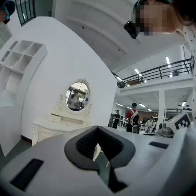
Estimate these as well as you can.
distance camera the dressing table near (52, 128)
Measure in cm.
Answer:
~48.3 centimeters
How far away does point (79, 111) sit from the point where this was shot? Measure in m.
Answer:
~1.044 meters
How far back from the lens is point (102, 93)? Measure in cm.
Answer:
~133.3 centimeters
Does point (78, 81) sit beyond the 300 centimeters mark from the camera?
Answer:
Nope
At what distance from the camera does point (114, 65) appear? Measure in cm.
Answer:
~477.9 centimeters
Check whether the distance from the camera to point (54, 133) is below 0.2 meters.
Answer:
Nope
